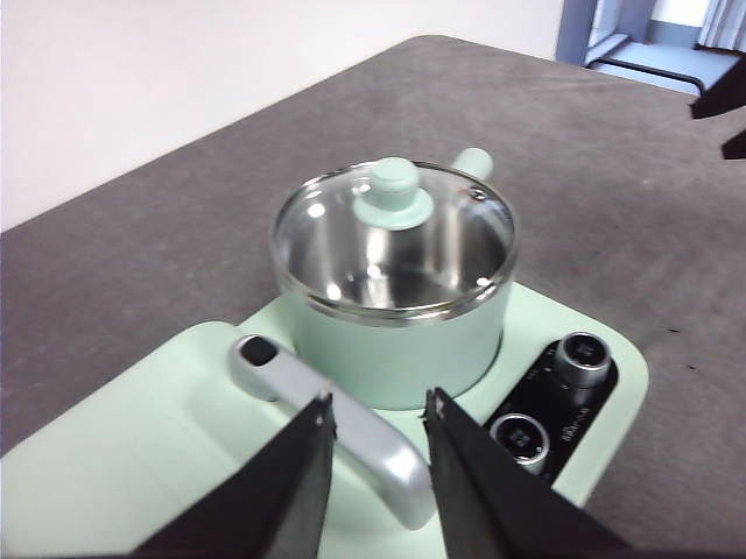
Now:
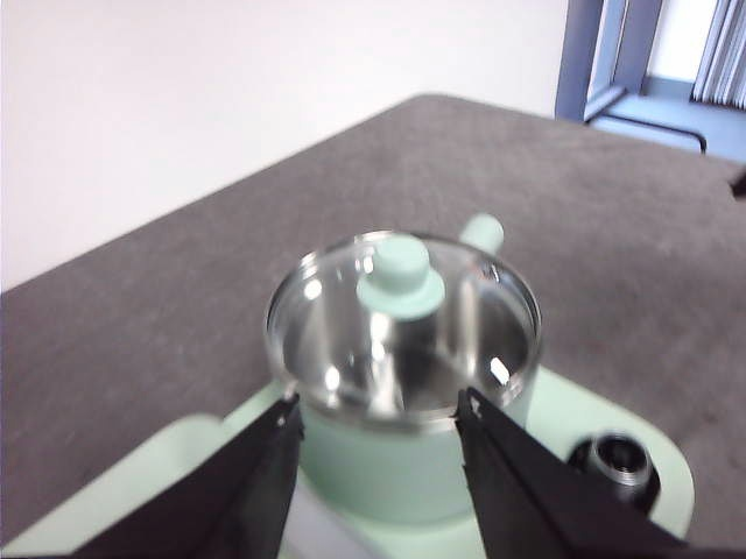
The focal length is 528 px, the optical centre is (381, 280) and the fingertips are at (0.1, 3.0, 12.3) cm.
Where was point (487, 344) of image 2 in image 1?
[469, 260]
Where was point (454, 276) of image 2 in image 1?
[441, 198]
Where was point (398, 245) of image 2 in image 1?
[391, 164]
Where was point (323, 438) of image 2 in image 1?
[326, 335]
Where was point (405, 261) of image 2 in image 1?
[398, 176]
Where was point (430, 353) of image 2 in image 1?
[419, 272]
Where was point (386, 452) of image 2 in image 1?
[381, 343]
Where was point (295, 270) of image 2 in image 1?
[299, 191]
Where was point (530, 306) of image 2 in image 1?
[509, 221]
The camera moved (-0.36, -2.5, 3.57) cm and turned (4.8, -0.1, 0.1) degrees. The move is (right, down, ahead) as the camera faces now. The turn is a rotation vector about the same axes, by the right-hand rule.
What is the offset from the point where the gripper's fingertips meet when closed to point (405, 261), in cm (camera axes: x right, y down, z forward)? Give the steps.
Match in image 1: (398, 176)
Lens distortion: small
Corrected for the turn = (398, 176) rotated by (-4.8, 0.1, -0.1) degrees = (399, 221)
Disparity in y = 221 − 261 = -40 px
Pixels from centre = 221 − 280 = -59 px
Depth = (focal length × move down − pixels from centre × move ahead) ÷ disparity = (528 × (-2.5) − (-59) × 3.57) ÷ (-40) = (-1320 − (-210.63)) ÷ (-40) = -1109.37 ÷ (-40) = 27.7 cm
Right of the camera = (x − centre x) × depth ÷ focal length = (405 − 381) × 27.7 ÷ 528 = 1.3 cm
Down from the camera = (y − centre y) × depth ÷ focal length = (261 − 280) × 27.7 ÷ 528 = -1.0 cm
Offset = (right, down, depth) − fingertips = (1.3, -1.0, 27.7) − (0.1, 3.0, 12.3) = (1.2, -4.0, 15.4) cm
Would closing now pinch that exact spot? no
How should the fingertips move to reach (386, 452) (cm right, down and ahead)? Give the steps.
Match in image 1: (381, 343)
Lens distortion: small
Corrected for the turn = (381, 343) rotated by (-4.8, 0.1, -0.1) degrees = (382, 388)
Disparity in y = 388 − 452 = -64 px
Pixels from centre = 388 − 280 = 108 px
Depth = (focal length × move down − pixels from centre × move ahead) ÷ disparity = (528 × (-2.5) − 108 × 3.57) ÷ (-64) = (-1320 − 385.56) ÷ (-64) = -1705.56 ÷ (-64) = 26.6 cm
Right of the camera = (x − centre x) × depth ÷ focal length = (386 − 381) × 26.6 ÷ 528 = 0.3 cm
Down from the camera = (y − centre y) × depth ÷ focal length = (452 − 280) × 26.6 ÷ 528 = 8.7 cm
Offset = (right, down, depth) − fingertips = (0.3, 8.7, 26.6) − (0.1, 3.0, 12.3) = (0.2, 5.7, 14.3) cm
Would closing now pinch that exact spot? no
